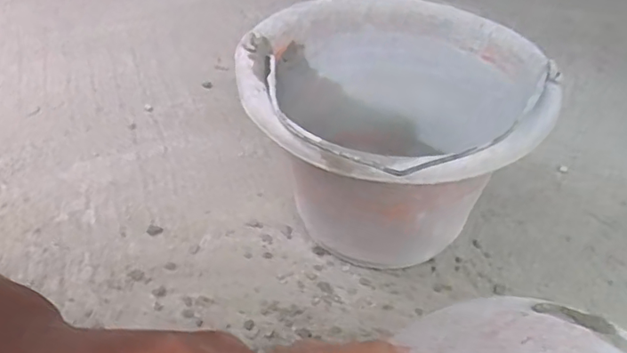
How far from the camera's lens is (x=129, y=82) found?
2.297ft

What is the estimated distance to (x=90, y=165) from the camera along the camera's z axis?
591mm

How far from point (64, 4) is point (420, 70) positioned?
542mm

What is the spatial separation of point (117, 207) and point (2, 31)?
389 millimetres

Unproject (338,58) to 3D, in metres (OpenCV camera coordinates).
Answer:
(0.024, -0.113, 0.552)

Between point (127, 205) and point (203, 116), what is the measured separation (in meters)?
0.155

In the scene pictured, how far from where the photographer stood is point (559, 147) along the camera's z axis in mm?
650

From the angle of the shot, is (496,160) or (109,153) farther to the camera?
(109,153)

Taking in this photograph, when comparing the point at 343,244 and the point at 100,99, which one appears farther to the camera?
the point at 100,99

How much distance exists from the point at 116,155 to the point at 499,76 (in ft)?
1.266

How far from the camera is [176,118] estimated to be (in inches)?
25.81

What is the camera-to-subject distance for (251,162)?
607 mm

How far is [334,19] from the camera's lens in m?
0.523

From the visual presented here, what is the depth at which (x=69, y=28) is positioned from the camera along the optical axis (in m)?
0.778

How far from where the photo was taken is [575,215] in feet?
1.834

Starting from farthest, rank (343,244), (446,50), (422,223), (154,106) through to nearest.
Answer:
(154,106)
(446,50)
(343,244)
(422,223)

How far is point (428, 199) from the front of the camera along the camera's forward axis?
41.0cm

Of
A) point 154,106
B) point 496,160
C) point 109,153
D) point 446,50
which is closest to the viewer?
point 496,160

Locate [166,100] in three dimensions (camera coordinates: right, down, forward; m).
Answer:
(-0.168, -0.087, 0.679)

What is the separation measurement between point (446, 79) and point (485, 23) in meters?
0.070

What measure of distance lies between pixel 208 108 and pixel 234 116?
0.033 metres

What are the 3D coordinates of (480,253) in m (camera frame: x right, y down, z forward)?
(0.153, 0.071, 0.523)
